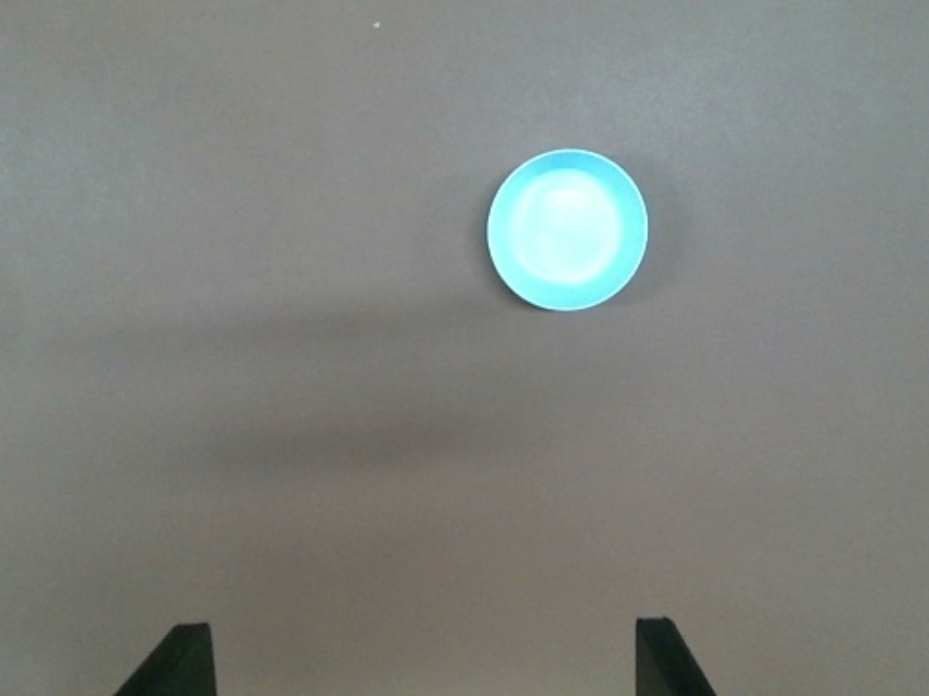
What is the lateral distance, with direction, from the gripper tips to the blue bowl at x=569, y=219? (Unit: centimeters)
Right 9 centimeters.
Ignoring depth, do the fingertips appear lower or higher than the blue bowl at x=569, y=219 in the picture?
Lower.
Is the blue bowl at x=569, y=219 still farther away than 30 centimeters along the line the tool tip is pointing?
Yep.
